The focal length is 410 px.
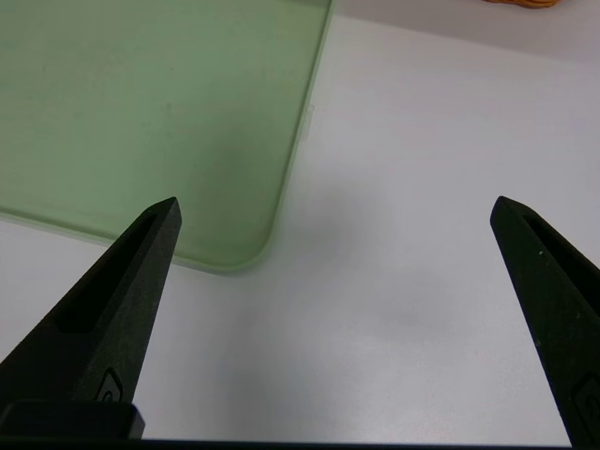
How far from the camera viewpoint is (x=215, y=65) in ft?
1.063

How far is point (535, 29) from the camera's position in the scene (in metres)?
0.325

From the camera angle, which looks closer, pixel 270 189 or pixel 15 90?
pixel 270 189

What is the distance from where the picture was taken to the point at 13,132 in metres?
0.318

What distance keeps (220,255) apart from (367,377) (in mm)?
133

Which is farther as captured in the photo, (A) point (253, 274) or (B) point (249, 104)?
(B) point (249, 104)

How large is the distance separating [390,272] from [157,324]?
16.9 cm

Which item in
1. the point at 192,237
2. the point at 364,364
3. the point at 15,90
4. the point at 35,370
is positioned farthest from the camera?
the point at 15,90

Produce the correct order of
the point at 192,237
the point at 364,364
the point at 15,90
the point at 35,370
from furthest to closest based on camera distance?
the point at 15,90
the point at 192,237
the point at 364,364
the point at 35,370

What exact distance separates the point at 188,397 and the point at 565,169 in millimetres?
317

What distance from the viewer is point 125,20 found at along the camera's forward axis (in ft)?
1.101

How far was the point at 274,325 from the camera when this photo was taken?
0.927 feet

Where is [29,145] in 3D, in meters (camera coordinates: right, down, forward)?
(-0.212, -0.062, 0.316)

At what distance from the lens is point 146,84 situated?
0.323 m

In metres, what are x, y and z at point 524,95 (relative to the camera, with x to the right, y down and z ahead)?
(0.173, -0.100, 0.313)

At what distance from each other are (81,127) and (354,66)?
220 millimetres

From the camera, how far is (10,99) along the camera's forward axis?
0.324m

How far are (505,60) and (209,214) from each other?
0.261 meters

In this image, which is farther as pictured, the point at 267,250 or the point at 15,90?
the point at 15,90

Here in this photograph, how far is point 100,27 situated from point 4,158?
0.132m

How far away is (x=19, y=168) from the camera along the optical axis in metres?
0.312

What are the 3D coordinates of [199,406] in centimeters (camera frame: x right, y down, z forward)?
(-6.9, 12.3, 27.3)

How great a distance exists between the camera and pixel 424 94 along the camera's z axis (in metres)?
0.315
